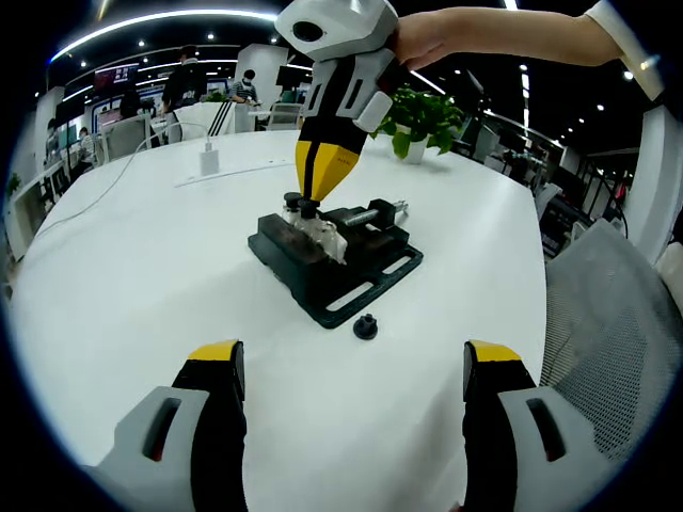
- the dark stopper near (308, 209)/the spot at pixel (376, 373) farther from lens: the dark stopper near (308, 209)
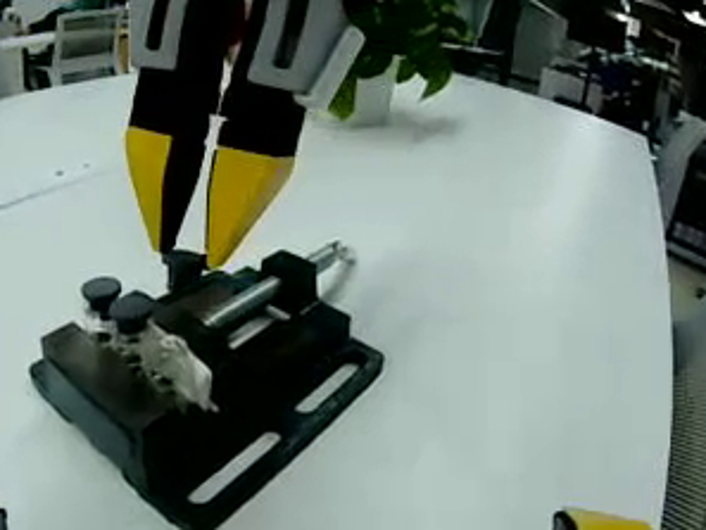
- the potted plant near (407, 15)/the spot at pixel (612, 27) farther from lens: the spot at pixel (612, 27)
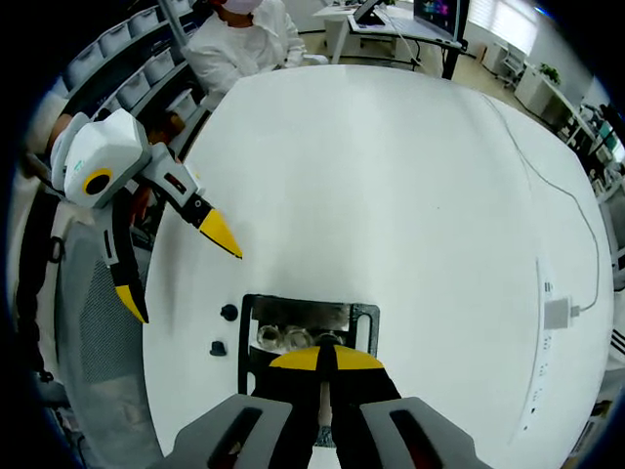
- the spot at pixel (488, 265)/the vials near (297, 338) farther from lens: the spot at pixel (488, 265)
